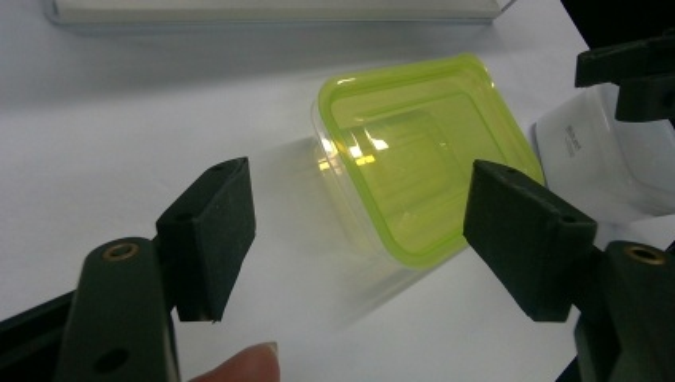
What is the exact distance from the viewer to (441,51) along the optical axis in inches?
12.78

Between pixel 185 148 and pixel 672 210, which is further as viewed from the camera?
pixel 672 210

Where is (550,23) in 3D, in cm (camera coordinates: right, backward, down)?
(28.7, -45.8, -22.4)

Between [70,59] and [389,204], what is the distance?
195mm

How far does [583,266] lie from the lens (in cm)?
7.6

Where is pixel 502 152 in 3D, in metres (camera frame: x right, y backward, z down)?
(0.116, -0.240, -0.027)

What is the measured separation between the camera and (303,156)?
21.6 cm

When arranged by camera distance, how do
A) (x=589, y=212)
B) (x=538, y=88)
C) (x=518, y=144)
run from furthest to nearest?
(x=538, y=88) > (x=589, y=212) > (x=518, y=144)

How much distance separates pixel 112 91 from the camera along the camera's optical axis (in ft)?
0.578

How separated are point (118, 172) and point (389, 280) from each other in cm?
15.9

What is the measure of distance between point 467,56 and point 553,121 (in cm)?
14.1

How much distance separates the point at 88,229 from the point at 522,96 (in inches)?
15.39

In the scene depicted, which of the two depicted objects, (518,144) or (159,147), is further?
(518,144)

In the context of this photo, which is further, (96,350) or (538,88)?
(538,88)

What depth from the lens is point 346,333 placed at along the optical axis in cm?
18.8

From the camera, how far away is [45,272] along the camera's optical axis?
139 mm

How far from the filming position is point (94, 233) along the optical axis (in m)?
0.152

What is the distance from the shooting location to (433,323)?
0.216 metres

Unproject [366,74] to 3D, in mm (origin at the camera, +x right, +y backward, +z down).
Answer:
(18, -194, -66)

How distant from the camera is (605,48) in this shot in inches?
9.02

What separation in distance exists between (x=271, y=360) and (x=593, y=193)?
11.29 inches

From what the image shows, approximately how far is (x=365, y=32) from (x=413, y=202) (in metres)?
0.148

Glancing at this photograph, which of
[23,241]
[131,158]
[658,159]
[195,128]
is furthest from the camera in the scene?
[658,159]
